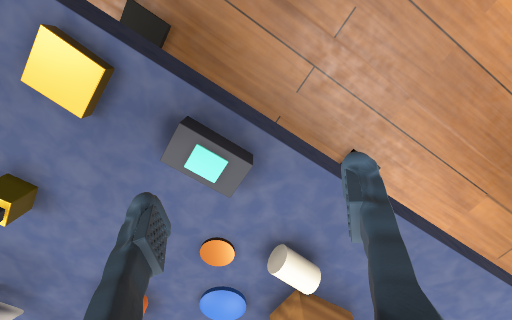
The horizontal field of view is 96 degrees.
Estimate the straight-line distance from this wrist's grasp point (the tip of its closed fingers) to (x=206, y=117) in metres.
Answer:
0.31

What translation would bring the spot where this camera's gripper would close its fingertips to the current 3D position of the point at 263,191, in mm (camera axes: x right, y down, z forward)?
(18, 46, 345)

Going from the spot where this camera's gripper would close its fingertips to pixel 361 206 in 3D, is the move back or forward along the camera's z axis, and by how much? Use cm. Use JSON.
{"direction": "back", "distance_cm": 4.4}

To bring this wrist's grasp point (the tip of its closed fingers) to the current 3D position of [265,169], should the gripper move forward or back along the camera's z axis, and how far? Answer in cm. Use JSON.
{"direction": "forward", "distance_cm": 32.5}

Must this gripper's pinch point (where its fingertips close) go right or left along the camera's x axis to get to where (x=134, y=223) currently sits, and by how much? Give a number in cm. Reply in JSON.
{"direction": "left", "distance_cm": 5.5}

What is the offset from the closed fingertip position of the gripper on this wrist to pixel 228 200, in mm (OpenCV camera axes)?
(-55, 66, 354)

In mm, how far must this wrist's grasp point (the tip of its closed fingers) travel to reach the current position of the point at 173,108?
331

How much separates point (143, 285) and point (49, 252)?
654mm

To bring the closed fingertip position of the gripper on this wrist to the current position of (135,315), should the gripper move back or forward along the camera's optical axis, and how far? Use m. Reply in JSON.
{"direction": "back", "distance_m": 0.054}

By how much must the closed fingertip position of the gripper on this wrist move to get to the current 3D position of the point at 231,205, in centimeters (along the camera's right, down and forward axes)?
(-4.9, 7.7, 35.9)

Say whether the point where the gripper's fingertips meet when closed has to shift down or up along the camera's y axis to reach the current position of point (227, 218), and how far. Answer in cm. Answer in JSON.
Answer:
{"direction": "down", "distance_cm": 10.8}

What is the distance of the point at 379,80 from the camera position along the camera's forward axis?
111.2 cm

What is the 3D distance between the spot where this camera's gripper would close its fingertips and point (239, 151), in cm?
28.6

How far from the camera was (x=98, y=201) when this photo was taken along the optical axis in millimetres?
491

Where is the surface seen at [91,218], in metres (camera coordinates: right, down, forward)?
(-0.359, 0.127, 0.509)

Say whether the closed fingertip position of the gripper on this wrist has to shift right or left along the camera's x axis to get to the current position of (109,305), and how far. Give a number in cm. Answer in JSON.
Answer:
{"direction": "left", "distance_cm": 4.3}

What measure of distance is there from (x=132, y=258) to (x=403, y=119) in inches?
54.24

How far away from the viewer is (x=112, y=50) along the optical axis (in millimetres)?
375

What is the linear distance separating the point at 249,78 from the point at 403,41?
2.327 ft

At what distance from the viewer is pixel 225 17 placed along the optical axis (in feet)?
3.32
